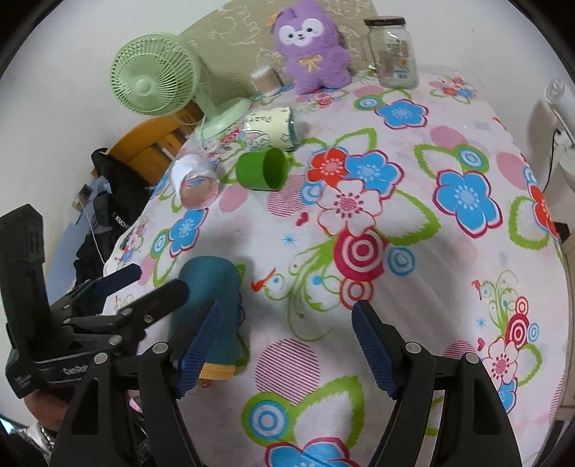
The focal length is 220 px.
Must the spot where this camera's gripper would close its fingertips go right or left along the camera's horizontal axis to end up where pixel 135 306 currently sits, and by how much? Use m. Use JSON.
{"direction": "left", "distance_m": 0.090}

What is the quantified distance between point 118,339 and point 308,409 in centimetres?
14.7

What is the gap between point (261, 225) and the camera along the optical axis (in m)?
0.254

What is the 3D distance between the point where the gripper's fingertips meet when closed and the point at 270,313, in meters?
0.075

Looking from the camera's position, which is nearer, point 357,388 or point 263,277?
point 357,388

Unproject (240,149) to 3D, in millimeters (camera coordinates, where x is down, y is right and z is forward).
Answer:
(-172, -81, 365)

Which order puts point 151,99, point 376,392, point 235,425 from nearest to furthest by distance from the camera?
point 376,392 < point 235,425 < point 151,99

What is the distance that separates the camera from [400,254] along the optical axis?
171mm

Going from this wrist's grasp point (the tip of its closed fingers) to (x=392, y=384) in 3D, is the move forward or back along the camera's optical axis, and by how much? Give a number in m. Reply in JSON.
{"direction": "back", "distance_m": 0.070}

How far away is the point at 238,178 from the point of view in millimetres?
262

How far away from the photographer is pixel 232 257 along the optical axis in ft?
0.820

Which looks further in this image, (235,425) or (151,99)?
(151,99)

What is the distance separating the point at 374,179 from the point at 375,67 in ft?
0.914

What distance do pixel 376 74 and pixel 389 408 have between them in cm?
54.9

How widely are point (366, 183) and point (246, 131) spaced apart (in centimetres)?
17.4

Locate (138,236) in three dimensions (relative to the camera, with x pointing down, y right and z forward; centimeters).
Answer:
(-1.9, -31.1, 39.3)

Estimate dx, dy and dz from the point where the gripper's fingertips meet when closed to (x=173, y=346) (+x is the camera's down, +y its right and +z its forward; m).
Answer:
(0.003, -0.046, -0.056)

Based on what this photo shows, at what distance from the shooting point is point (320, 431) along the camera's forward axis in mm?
128

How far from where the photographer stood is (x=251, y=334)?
0.640ft

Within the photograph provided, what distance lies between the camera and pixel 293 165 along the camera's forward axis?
0.928ft

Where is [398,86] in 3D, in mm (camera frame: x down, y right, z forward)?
(-285, 202, 280)

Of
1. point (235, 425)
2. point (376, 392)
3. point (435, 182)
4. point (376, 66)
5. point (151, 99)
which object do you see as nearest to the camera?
point (376, 392)

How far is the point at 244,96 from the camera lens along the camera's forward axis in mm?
514

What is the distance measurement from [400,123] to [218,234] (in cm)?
29.4

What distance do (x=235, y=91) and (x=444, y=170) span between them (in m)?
0.569

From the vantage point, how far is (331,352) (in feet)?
0.522

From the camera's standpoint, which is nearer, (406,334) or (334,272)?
(406,334)
